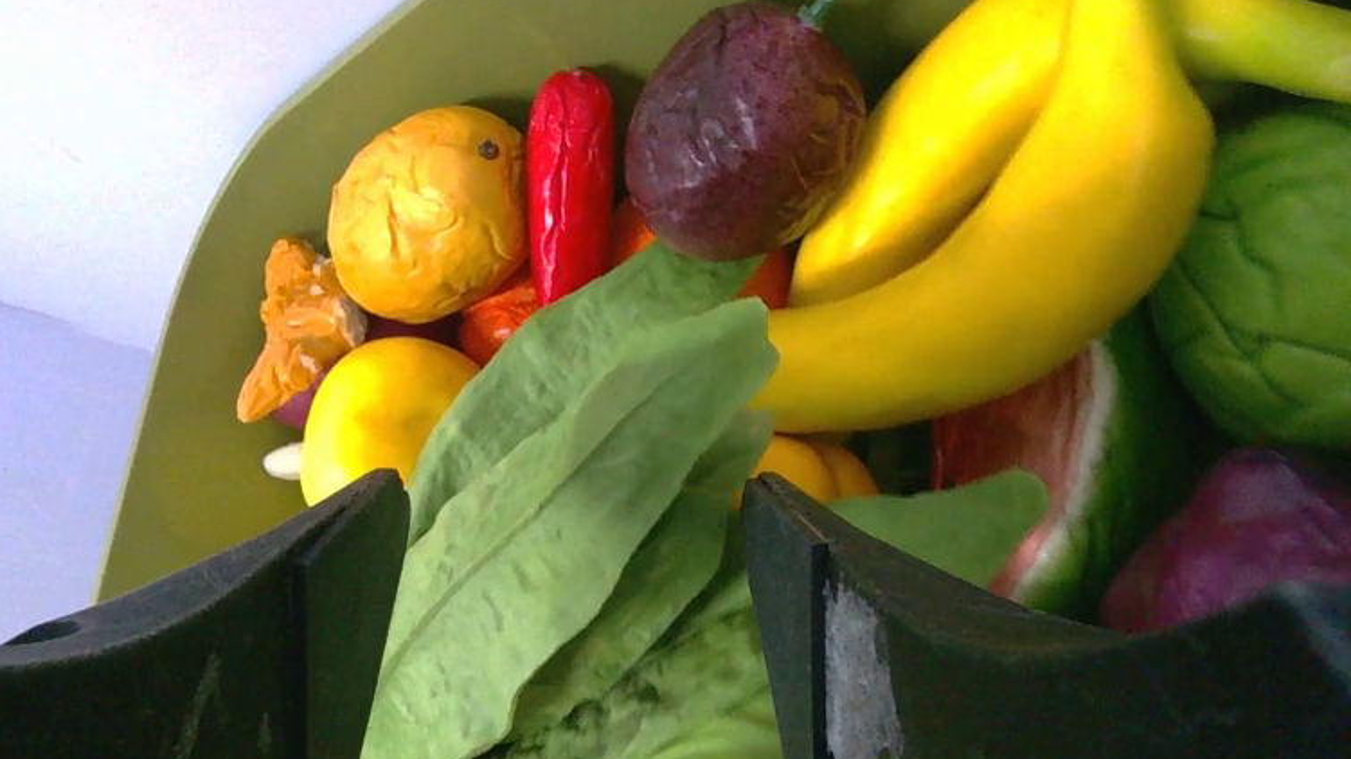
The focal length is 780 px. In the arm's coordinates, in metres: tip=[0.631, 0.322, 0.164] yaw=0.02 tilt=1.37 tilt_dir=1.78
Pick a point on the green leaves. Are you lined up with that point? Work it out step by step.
Green leaves: at (581, 450)
Going straight down, the gripper lands at: (598, 498)
Offset right in the picture ≈ -0.004 m
Offset up in the picture ≈ 0.010 m
Picture right, in the arm's axes = (cos(yaw), sin(yaw)) = (cos(0.02), sin(0.02)) = (1.000, 0.020)
Picture up, in the arm's axes = (-sin(yaw), cos(yaw)) = (-0.020, 1.000)
Move = offset right × picture right + offset up × picture up = -0.004 × (1.000, 0.020) + 0.010 × (-0.020, 1.000) = (-0.004, 0.010) m
Target = tip + move = (0.631, 0.322) + (-0.004, 0.010) = (0.627, 0.332) m
Length of the move = √((-0.004)² + 0.010²) = 0.011 m
Lined up (within 0.02 m)? 0.011 < 0.02, so yes
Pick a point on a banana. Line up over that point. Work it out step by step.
Banana: at (995, 234)
Going straight down, the gripper lands at: (598, 498)
Offset right in the picture ≈ 0.072 m
Offset up in the picture ≈ 0.046 m
Picture right, in the arm's axes = (cos(yaw), sin(yaw)) = (cos(0.02), sin(0.02)) = (1.000, 0.020)
Picture up, in the arm's axes = (-sin(yaw), cos(yaw)) = (-0.020, 1.000)
Move = offset right × picture right + offset up × picture up = 0.072 × (1.000, 0.020) + 0.046 × (-0.020, 1.000) = (0.071, 0.047) m
Target = tip + move = (0.631, 0.322) + (0.071, 0.047) = (0.702, 0.369) m
Length of the move = √(0.071² + 0.047²) = 0.085 m
Lined up before the move (within 0.02 m)? 0.085 ≥ 0.02, so no
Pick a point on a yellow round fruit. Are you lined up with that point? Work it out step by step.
Yellow round fruit: at (375, 414)
Going straight down, the gripper lands at: (598, 498)
Offset right in the picture ≈ -0.104 m
Offset up in the picture ≈ 0.050 m
Picture right, in the arm's axes = (cos(yaw), sin(yaw)) = (cos(0.02), sin(0.02)) = (1.000, 0.020)
Picture up, in the arm's axes = (-sin(yaw), cos(yaw)) = (-0.020, 1.000)
Move = offset right × picture right + offset up × picture up = -0.104 × (1.000, 0.020) + 0.050 × (-0.020, 1.000) = (-0.105, 0.048) m
Target = tip + move = (0.631, 0.322) + (-0.105, 0.048) = (0.526, 0.370) m
Length of the move = √((-0.105)² + 0.048²) = 0.115 m
Lined up (within 0.02 m)? 0.115 ≥ 0.02, so no
